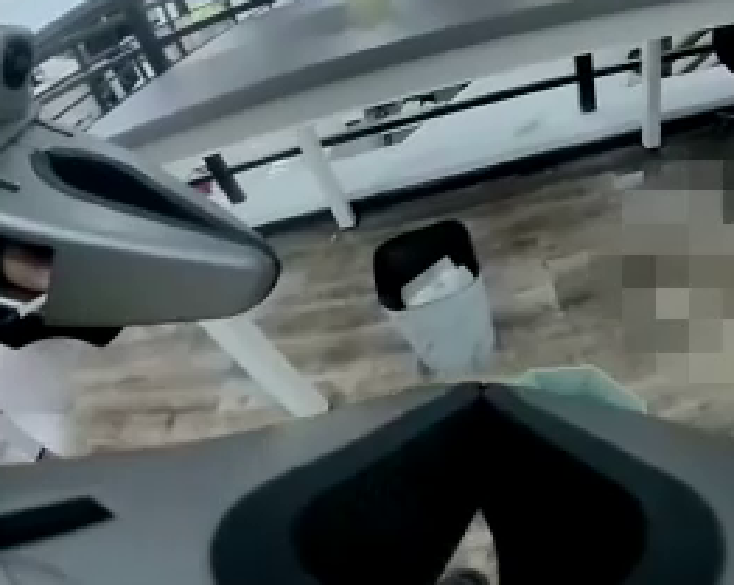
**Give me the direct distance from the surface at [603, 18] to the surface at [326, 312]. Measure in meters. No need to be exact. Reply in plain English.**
About 1.0 metres.

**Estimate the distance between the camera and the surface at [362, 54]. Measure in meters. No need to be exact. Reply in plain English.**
0.4 metres.

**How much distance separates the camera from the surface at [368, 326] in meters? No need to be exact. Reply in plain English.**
It's 1.2 metres away.

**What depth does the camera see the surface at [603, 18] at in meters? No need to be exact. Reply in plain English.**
Around 0.3 metres.

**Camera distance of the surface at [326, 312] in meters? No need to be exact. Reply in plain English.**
Roughly 1.2 metres.

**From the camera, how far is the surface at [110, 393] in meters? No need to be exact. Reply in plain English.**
Roughly 1.4 metres.

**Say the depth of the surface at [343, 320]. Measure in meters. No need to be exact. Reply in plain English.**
It's about 1.2 metres away.

